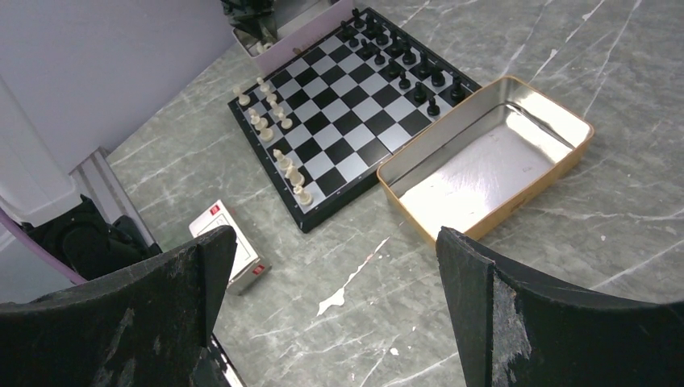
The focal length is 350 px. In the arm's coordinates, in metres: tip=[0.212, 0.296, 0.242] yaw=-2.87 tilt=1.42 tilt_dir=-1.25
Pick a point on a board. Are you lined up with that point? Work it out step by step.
Board: pixel (357, 116)
Spot straight below the gripper: (411, 328)
Gap right in the picture ≈ -0.045 m
Gap up in the picture ≈ 0.264 m
Picture right, in the arm's axes = (cos(yaw), sin(yaw)) = (cos(-2.87), sin(-2.87)) = (-0.963, -0.268)
Picture up, in the arm's axes = (-sin(yaw), cos(yaw)) = (0.268, -0.963)
Move = gap right · picture right + gap up · picture up = -0.045 · (-0.963, -0.268) + 0.264 · (0.268, -0.963) = (0.114, -0.242) m
Goal = tip + move = (0.212, 0.296) + (0.114, -0.242) = (0.326, 0.054) m
Distance to move = √(0.114² + (-0.242)²) = 0.268 m
Lined up (within 0.02 m)? 0.268 ≥ 0.02, so no
